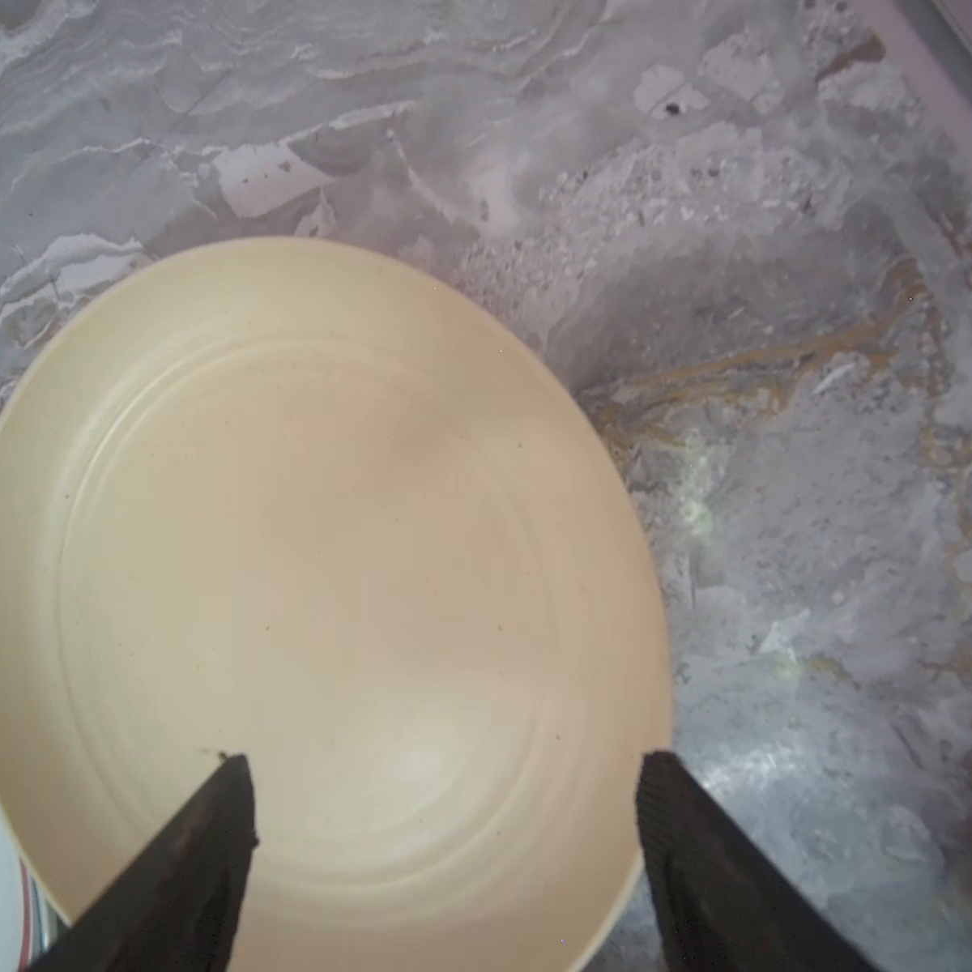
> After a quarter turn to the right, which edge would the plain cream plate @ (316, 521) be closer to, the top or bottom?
Top.
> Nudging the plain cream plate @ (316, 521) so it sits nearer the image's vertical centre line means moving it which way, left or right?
Right.
